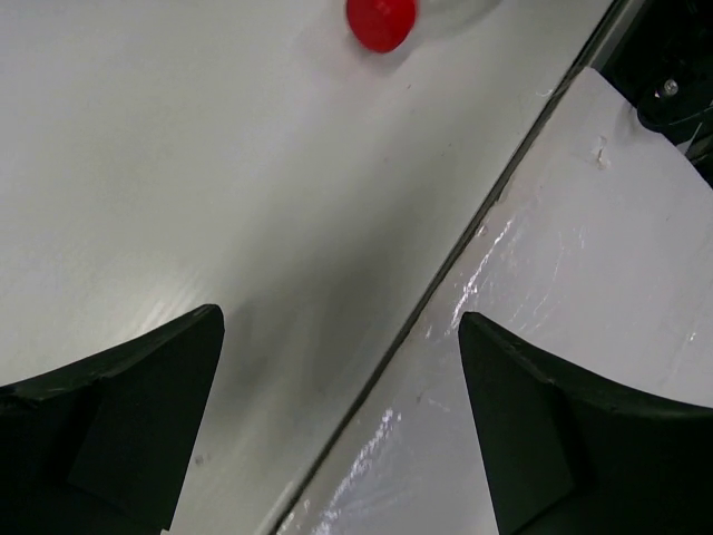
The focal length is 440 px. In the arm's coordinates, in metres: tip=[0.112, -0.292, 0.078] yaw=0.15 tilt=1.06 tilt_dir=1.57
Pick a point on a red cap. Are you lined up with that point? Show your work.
Red cap: pixel (382, 20)
Spot straight below the gripper: (310, 325)
Gap right in the picture ≈ 0.022 m
Gap up in the picture ≈ 0.133 m
Picture right, in the arm's axes = (cos(yaw), sin(yaw)) = (cos(0.15), sin(0.15)) = (0.989, 0.149)
Picture up, in the arm's axes = (-sin(yaw), cos(yaw)) = (-0.149, 0.989)
Move = gap right × picture right + gap up × picture up = 0.022 × (0.989, 0.149) + 0.133 × (-0.149, 0.989) = (0.002, 0.135) m
New position = tip + move = (0.112, -0.292) + (0.002, 0.135) = (0.114, -0.157) m
Length of the move = √(0.002² + 0.135²) = 0.135 m
Lined up (within 0.02 m)? 0.135 ≥ 0.02, so no
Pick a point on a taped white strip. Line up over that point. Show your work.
Taped white strip: pixel (557, 334)
Spot straight below the gripper: (310, 325)
Gap right in the picture ≈ 0.136 m
Gap up in the picture ≈ -0.003 m
Picture right, in the arm's axes = (cos(yaw), sin(yaw)) = (cos(0.15), sin(0.15)) = (0.989, 0.149)
Picture up, in the arm's axes = (-sin(yaw), cos(yaw)) = (-0.149, 0.989)
Move = gap right × picture right + gap up × picture up = 0.136 × (0.989, 0.149) + (-0.003) × (-0.149, 0.989) = (0.135, 0.017) m
New position = tip + move = (0.112, -0.292) + (0.135, 0.017) = (0.247, -0.275) m
Length of the move = √(0.135² + 0.017²) = 0.136 m
Lined up to begin with (within 0.02 m)? 0.136 ≥ 0.02, so no
